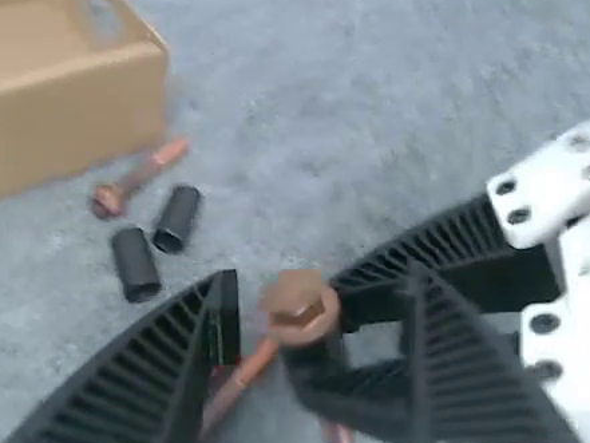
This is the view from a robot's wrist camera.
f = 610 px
As for point (507, 129) and point (319, 362), the farther away is point (507, 129).
Between point (40, 35) and point (7, 416), the distance is 210 millimeters.
Point (431, 163) is at a depth of 340 millimeters.
Point (328, 130) lies at a distance from point (530, 6) of about 232 millimeters.
In camera coordinates, point (328, 130) has a depth of 326 millimeters.
Ranking point (7, 416) and point (530, 6) by depth, the farther comes out as point (530, 6).
The range from the camera to point (40, 35) is 325 millimeters.
